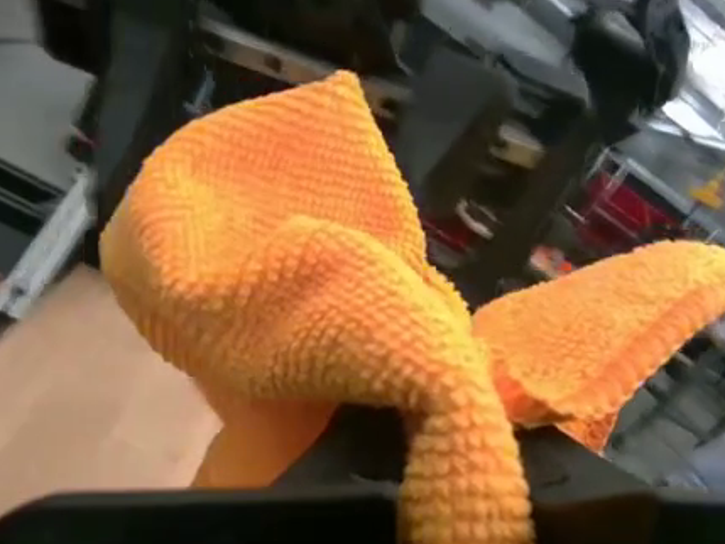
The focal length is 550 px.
What's the distance to the orange towel located at 457,455 from the camera position? Answer in meters. Just the number.
0.061
depth of the surface at 328,380
Answer in meters. Just the number.
0.075
Depth of the surface at 330,43 minus depth of the surface at 370,386? Answer in meters. Just the number.
0.099
Looking at this photo, what's the depth of the surface at 335,311? Answer in meters. Just the number.
0.075
